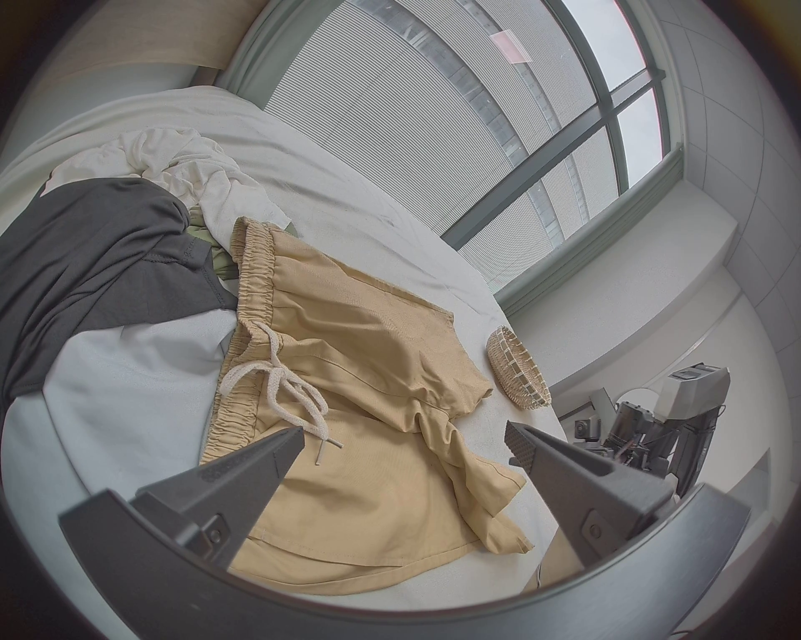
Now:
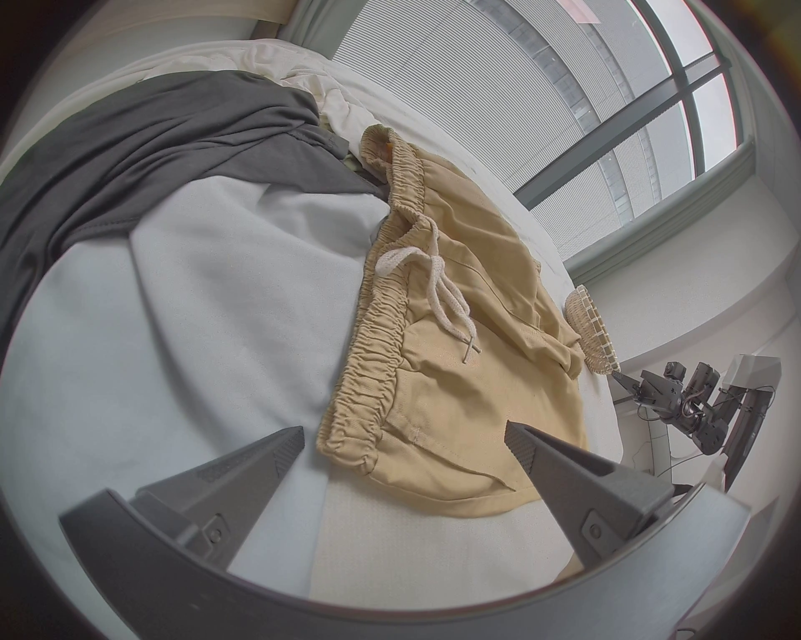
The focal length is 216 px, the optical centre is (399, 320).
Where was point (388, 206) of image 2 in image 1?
[235, 319]
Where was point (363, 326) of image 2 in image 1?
[208, 446]
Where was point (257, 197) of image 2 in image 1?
[116, 339]
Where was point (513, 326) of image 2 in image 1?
[383, 411]
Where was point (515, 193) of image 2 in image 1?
[444, 233]
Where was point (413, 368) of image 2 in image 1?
hidden
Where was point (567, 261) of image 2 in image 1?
[499, 292]
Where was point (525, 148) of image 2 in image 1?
[450, 191]
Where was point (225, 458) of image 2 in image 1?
on the gripper
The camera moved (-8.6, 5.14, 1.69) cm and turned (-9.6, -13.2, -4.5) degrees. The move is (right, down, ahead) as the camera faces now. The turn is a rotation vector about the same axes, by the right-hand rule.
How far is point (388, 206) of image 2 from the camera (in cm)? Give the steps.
Match in image 1: (235, 319)
Lens distortion: too large to triangulate
Depth by eye ≈ 15.4 cm
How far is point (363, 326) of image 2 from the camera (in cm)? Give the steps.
Match in image 1: (208, 446)
Lens distortion: too large to triangulate
Depth by eye ≈ 12.8 cm
